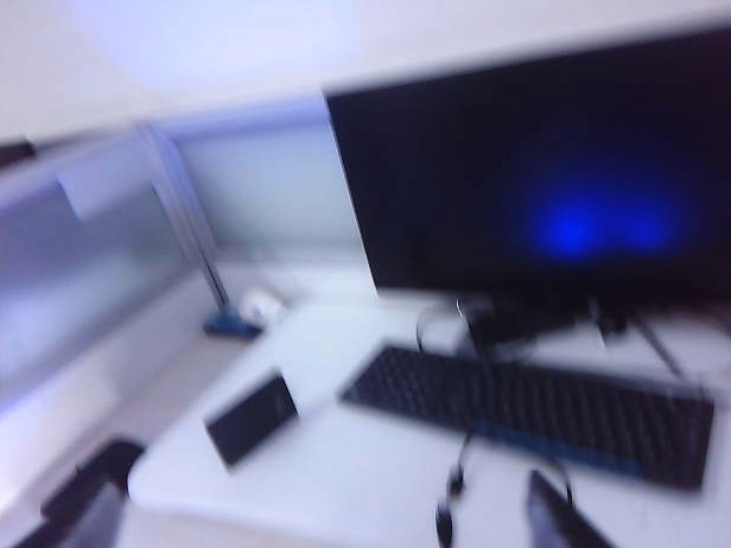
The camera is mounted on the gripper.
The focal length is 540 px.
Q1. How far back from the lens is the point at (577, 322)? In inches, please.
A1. 30.9 inches

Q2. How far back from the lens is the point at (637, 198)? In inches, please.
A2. 23.4 inches

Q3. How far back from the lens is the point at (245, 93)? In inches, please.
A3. 37.5 inches

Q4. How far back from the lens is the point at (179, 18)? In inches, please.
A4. 37.0 inches

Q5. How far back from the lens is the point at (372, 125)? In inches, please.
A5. 28.0 inches

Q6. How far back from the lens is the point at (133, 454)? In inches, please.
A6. 32.2 inches

